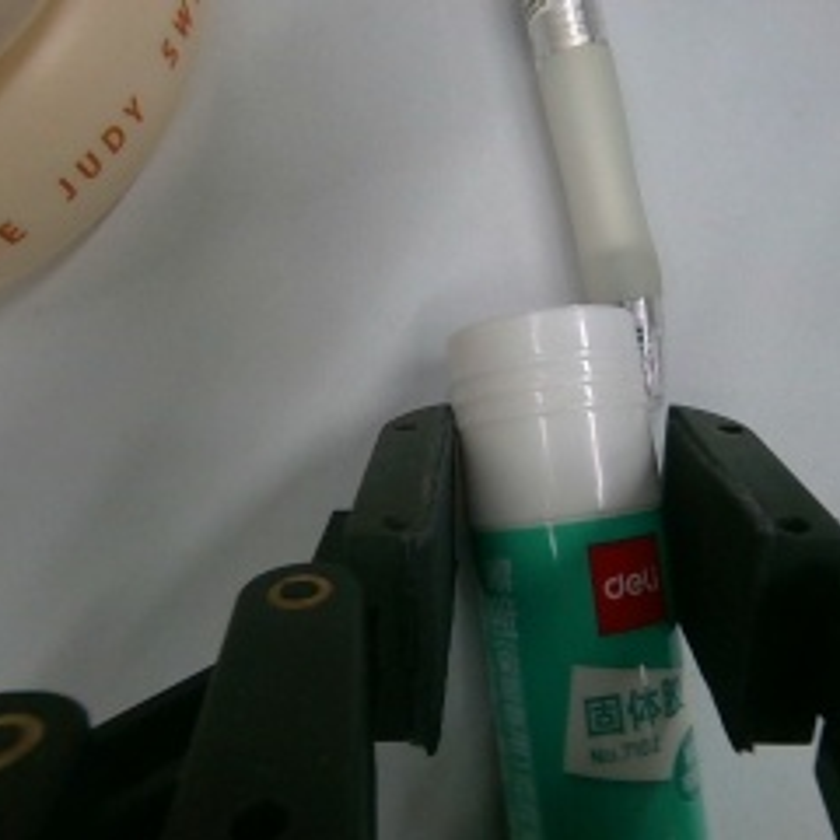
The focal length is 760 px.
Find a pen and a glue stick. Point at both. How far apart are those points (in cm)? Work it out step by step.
Pen: pixel (582, 117), depth ≈ 11.5 cm
Glue stick: pixel (589, 687), depth ≈ 8.8 cm
Difference across the image ≈ 7.7 cm
Depth difference = 11.5 - 8.8 = 2.7 cm
Distance = √(difference across the image² + depth difference²) = √(7.7² + 2.7²) = 8.2 cm
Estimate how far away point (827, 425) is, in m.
0.125
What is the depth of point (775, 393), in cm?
12.4
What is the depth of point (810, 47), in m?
0.132
